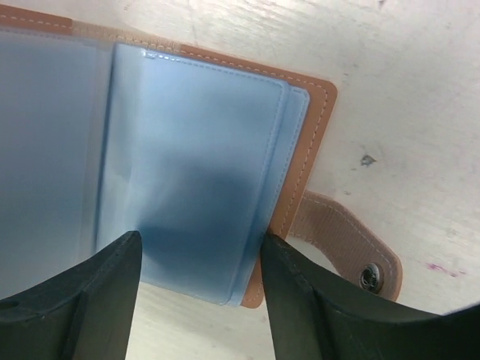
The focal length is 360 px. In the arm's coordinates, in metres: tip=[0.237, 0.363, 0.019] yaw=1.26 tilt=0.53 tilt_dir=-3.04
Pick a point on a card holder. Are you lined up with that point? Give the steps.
Card holder: at (103, 139)
Going straight down, the gripper lands at: (202, 234)
Error right in the image: about -0.042 m
Error up in the image: about 0.039 m
Image right, in the arm's axes = (cos(yaw), sin(yaw)) = (cos(1.26), sin(1.26)) = (0.306, 0.952)
Image up, in the arm's axes = (-sin(yaw), cos(yaw)) = (-0.952, 0.306)
Move = error right * image right + error up * image up = -0.042 * (0.306, 0.952) + 0.039 * (-0.952, 0.306) = (-0.050, -0.028) m
Target = tip + move = (0.237, 0.363) + (-0.050, -0.028) = (0.187, 0.335) m
Length of the move = sqrt((-0.050)^2 + (-0.028)^2) = 0.057 m
Lined up (within 0.02 m)? 0.057 >= 0.02, so no
